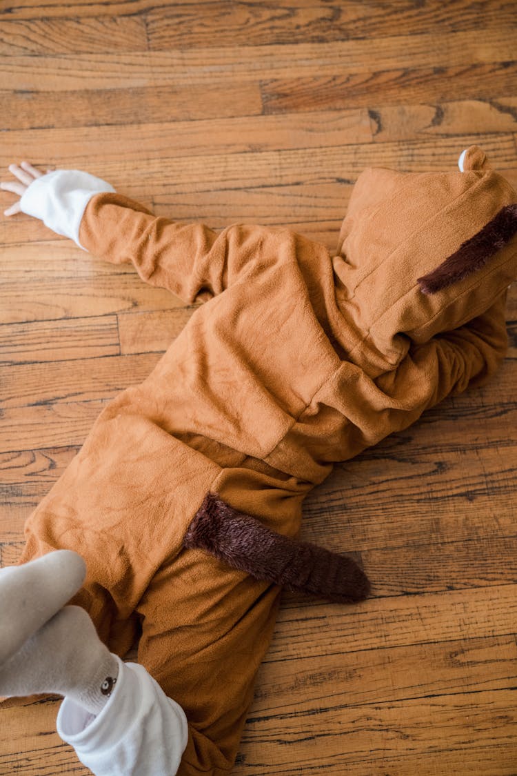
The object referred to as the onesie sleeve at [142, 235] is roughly 0.3 metres long.
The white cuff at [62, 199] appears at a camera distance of 1.5 metres.
